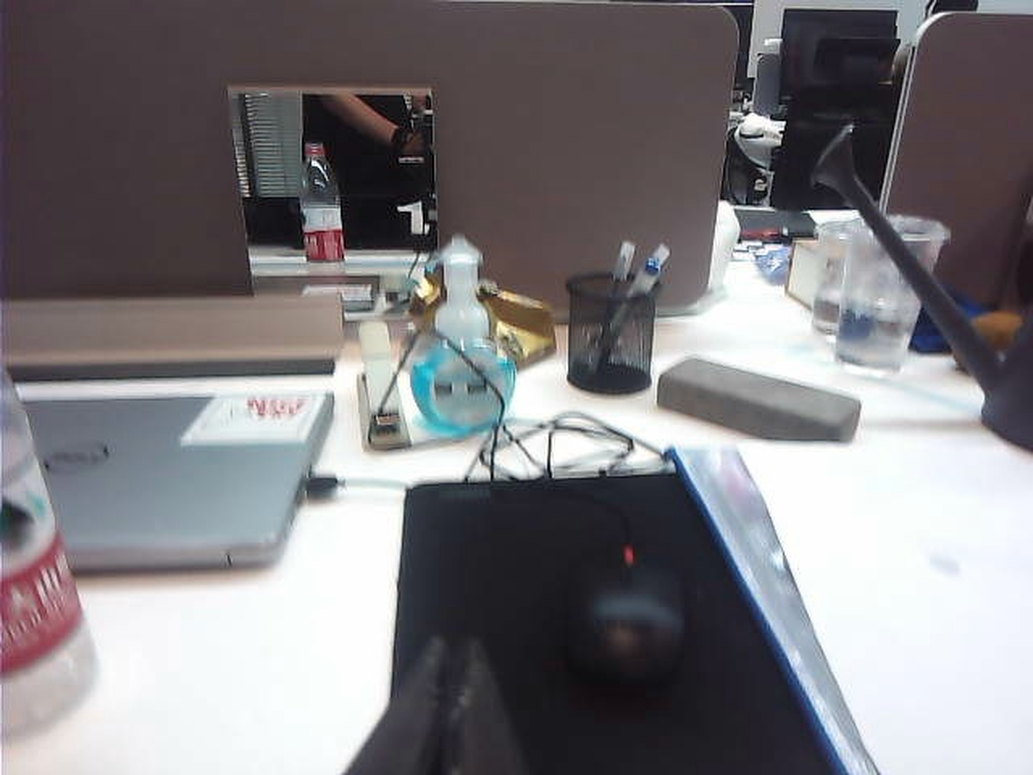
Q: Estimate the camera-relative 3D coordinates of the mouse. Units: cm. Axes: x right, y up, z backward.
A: (5.1, -11.2, -37.3)
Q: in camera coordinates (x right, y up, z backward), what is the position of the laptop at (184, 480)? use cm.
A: (-23.2, -6.5, -50.2)
